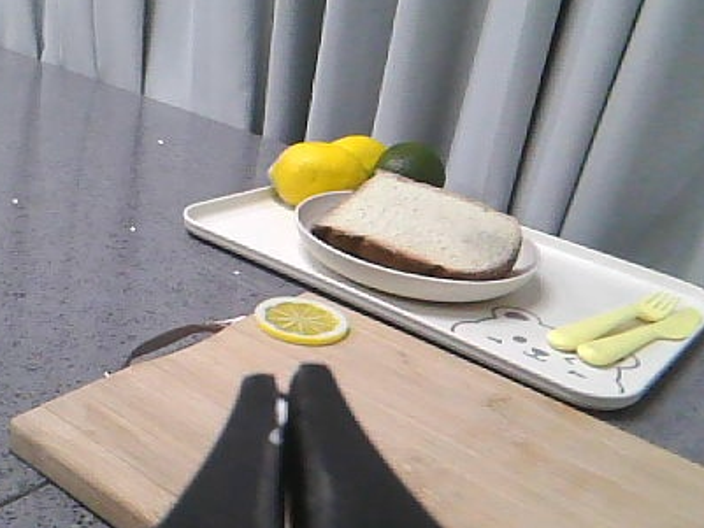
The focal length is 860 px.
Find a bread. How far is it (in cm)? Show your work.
Pixel: (399, 223)
Edge pixels: (339, 204), (514, 259)
Size in pixels = sqrt((514 - 339)^2 + (259 - 204)^2) = 183 px
Actual size: about 13.7 cm
Distance = focal length * actual size / size in pixels = 860 * 13.7 / 183 = 64.4 cm
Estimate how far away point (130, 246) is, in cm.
66.3
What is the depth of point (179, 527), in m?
0.077
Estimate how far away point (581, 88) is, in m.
0.797
